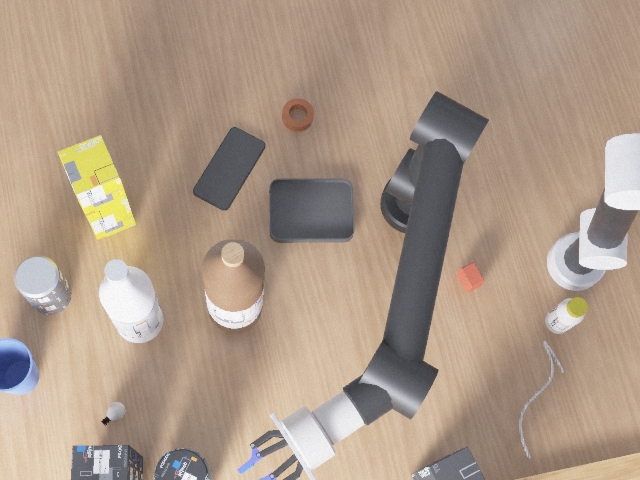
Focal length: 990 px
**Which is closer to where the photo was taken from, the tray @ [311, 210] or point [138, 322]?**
Point [138, 322], it seems.

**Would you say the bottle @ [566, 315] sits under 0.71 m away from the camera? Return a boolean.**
False

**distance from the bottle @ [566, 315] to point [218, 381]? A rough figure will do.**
Somewhere around 0.6 m.

